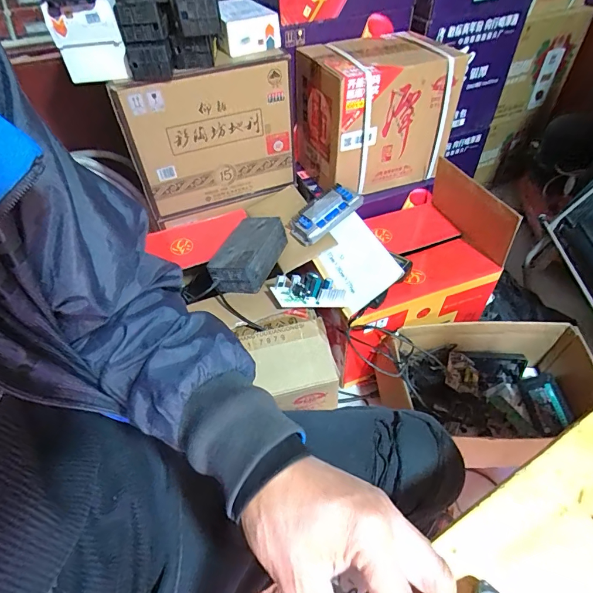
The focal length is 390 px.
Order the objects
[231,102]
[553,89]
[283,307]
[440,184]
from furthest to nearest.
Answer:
1. [553,89]
2. [440,184]
3. [231,102]
4. [283,307]

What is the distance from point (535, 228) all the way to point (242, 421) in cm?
128.0

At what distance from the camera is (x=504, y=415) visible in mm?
848

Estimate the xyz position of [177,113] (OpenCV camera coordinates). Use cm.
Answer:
(-25.2, -38.7, 81.9)

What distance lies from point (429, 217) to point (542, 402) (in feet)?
1.64

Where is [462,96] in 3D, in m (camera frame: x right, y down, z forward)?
(0.482, -0.581, 1.128)

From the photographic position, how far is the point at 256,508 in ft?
0.78

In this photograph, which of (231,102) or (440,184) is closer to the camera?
(231,102)

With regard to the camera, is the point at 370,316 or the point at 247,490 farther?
the point at 370,316

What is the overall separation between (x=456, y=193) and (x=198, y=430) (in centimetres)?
83.5

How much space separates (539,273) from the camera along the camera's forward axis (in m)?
1.18

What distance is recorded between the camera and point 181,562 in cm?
37.2

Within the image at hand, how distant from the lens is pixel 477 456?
67.6 centimetres

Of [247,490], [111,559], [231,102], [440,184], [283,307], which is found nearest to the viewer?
[247,490]

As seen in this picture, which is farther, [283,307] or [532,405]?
[532,405]

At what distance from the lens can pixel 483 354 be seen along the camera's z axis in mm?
922

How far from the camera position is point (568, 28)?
1122 millimetres

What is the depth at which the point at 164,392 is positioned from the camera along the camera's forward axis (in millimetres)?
274

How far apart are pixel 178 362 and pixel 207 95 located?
0.71 metres

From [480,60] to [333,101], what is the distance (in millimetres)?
538

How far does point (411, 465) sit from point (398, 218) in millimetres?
724

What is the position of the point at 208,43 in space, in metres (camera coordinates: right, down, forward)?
(-0.170, -0.493, 0.753)

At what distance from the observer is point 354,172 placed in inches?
35.88
